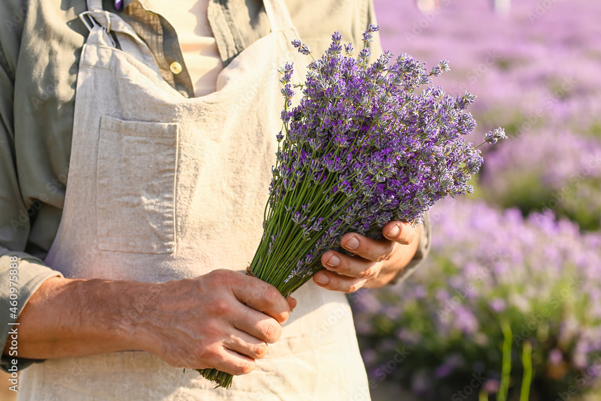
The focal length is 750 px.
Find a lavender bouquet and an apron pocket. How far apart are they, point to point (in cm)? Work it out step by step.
Lavender bouquet: pixel (359, 157), depth ≈ 71.4 cm
Apron pocket: pixel (136, 186), depth ≈ 84.0 cm
Offset across the image ≈ 24.0 cm
Depth offset = 84.0 - 71.4 = 12.6 cm
Distance = √(offset across the image² + depth offset²) = √(24.0² + 12.6²) = 27.1 cm
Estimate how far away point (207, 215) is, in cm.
85.1
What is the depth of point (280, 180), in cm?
75.5
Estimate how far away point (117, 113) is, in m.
0.841
